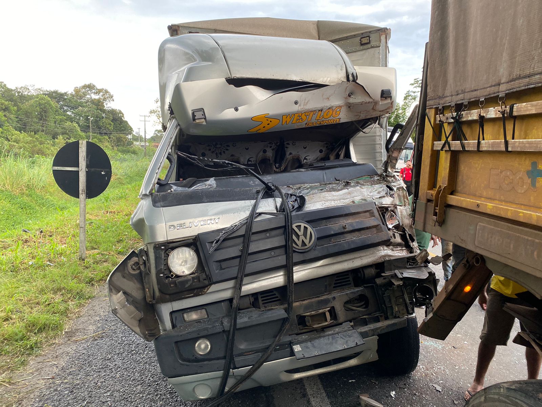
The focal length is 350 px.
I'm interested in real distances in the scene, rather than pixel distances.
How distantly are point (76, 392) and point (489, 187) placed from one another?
323 cm

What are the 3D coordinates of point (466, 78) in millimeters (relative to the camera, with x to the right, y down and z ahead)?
(881, -561, 1592)

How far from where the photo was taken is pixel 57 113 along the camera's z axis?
96.7ft

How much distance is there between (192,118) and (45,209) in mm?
9629

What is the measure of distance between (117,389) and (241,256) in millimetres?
1663

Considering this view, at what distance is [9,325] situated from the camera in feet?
12.1

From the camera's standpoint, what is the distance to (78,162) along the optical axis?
5.38 metres

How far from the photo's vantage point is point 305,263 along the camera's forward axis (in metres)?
2.36

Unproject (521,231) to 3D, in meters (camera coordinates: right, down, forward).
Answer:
(0.93, 0.11, 1.32)

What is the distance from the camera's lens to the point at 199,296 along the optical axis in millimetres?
2240

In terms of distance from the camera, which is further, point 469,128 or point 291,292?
point 291,292

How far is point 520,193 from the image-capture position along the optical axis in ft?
4.39

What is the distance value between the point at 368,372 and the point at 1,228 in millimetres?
8354

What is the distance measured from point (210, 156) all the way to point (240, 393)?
7.97 ft

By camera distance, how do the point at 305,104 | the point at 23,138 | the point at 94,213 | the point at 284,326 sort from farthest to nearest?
the point at 23,138 > the point at 94,213 > the point at 305,104 > the point at 284,326

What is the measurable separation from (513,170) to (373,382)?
213 centimetres

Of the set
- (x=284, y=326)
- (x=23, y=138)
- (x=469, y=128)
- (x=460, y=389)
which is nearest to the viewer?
(x=469, y=128)

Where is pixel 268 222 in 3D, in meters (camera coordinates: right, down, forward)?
(-0.02, 0.13, 2.36)

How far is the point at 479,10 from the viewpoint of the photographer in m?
1.53

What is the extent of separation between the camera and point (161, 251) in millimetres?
2203

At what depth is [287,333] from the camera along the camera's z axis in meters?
2.29

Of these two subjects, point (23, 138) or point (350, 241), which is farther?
point (23, 138)

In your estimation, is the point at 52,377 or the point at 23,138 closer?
the point at 52,377
